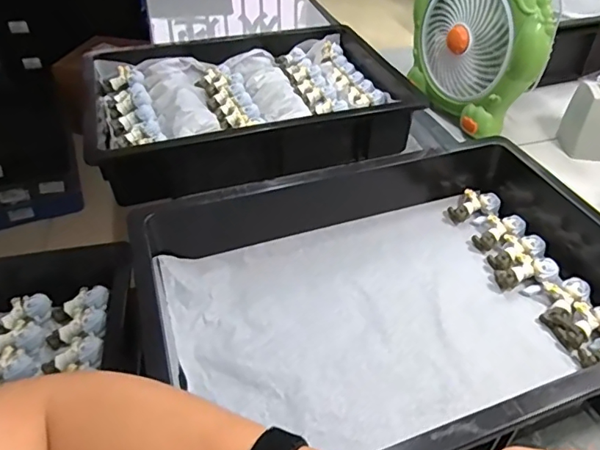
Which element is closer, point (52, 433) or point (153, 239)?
point (52, 433)

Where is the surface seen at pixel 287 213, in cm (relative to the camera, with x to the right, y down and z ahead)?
(-1.3, -1.3, 52.9)

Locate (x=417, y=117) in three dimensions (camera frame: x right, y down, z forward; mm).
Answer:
(177, -161, 730)

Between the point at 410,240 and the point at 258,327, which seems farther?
the point at 410,240

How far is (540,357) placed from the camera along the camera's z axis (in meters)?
0.450

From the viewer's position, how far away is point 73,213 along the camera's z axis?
2.141 meters

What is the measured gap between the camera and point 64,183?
6.805ft

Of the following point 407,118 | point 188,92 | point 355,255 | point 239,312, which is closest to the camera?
point 239,312

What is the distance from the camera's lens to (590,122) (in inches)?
25.74

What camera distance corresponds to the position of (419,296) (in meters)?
0.503

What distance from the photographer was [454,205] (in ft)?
1.929

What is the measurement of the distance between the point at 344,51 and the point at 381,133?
0.250 meters

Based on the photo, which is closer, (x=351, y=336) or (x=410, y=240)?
(x=351, y=336)

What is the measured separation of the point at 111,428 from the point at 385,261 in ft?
1.105

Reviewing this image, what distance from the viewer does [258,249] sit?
21.36 inches

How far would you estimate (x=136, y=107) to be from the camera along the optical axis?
0.727m

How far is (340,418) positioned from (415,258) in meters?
0.199

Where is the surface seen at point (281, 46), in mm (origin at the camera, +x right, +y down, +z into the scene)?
(-32, -309, 843)

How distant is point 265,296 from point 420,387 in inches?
6.68

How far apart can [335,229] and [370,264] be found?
5.9 centimetres

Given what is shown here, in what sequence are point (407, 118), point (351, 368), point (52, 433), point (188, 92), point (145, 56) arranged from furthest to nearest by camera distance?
point (145, 56) → point (188, 92) → point (407, 118) → point (351, 368) → point (52, 433)

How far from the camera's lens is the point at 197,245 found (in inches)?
20.35

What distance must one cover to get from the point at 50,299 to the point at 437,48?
64.4cm
